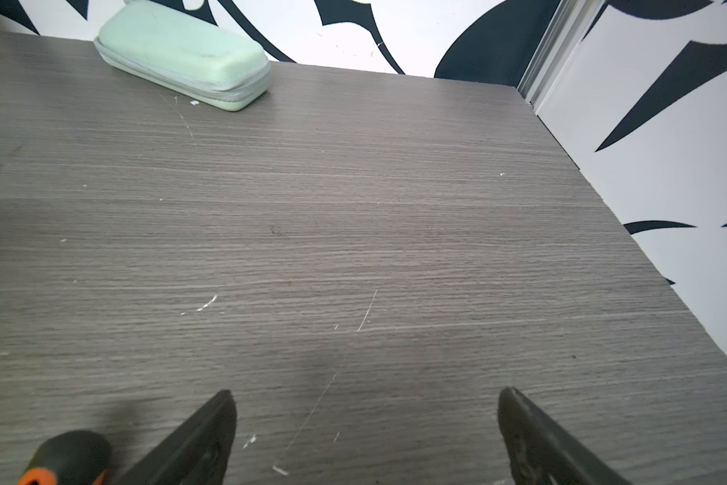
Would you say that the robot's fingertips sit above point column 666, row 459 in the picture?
Yes.
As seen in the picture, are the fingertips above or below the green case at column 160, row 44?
The fingertips appear below the green case at column 160, row 44 in the picture.
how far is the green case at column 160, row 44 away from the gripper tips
Looks like 33.5 centimeters.
